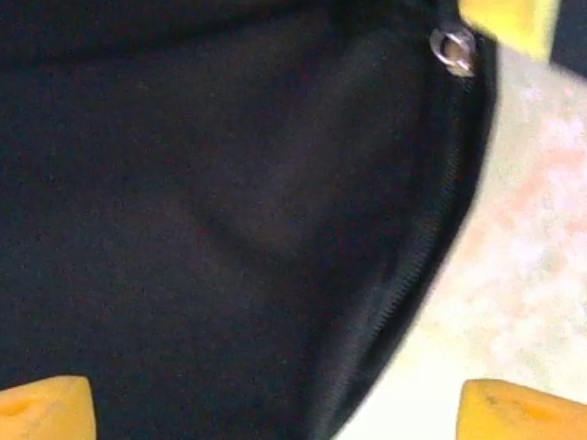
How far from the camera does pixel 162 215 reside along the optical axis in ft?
0.738

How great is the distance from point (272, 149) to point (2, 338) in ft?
0.377

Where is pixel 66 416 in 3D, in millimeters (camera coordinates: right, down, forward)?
(-30, 26, 84)

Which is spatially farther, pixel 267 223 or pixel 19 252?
pixel 267 223

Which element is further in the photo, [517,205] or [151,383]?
[517,205]

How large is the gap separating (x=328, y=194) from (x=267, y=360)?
6.7 centimetres

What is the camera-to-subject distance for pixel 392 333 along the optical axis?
257 mm

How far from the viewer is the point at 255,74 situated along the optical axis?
0.773 ft

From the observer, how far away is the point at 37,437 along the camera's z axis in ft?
0.247

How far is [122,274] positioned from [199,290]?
28 mm

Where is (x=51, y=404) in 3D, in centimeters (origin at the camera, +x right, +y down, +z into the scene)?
(-3.1, 2.3, 8.0)

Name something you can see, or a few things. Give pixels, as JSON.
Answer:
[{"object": "metal ring", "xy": [451, 47]}]

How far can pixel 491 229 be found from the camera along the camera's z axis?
283mm

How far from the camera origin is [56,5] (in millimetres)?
217

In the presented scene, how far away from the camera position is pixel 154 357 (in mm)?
224

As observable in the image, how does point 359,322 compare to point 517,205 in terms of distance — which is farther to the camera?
point 517,205

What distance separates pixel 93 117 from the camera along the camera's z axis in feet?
0.712

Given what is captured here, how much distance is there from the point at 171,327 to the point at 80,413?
0.449 feet
